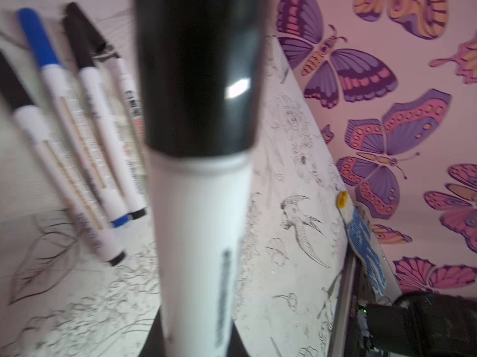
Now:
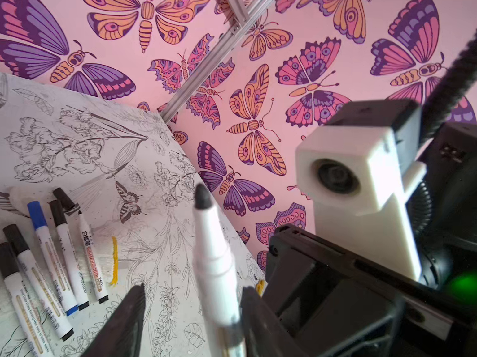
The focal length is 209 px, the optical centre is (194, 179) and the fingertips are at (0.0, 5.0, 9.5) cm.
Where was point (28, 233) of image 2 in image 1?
[27, 72]
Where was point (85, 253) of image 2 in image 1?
[133, 129]
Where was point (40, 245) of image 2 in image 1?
[52, 102]
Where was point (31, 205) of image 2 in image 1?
[26, 16]
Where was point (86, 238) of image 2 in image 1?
[134, 104]
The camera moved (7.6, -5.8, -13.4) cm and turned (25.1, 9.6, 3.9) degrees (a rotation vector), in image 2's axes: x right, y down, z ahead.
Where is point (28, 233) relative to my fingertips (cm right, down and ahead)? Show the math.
In image 1: (27, 72)
Lens distortion: small, but non-square pixels can throw off triangulation
Estimated depth ≈ 25.9 cm
Right of the camera ≈ -20.6 cm
Down from the camera ≈ 6.3 cm
From the fingertips = (right, down, depth) − fingertips = (-20.6, 6.3, 25.9) − (0.0, 5.0, 9.5) = (-20.6, 1.3, 16.4) cm
If I closed now, would that point be between the fingertips? no
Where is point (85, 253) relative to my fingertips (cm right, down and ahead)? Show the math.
In image 1: (133, 129)
Lens distortion: small, but non-square pixels can throw off triangulation
Estimated depth ≈ 29.5 cm
Right of the camera ≈ -15.4 cm
Down from the camera ≈ 9.8 cm
From the fingertips = (right, down, depth) − fingertips = (-15.4, 9.8, 29.5) − (0.0, 5.0, 9.5) = (-15.4, 4.8, 20.0) cm
If I closed now, would that point be between the fingertips? no
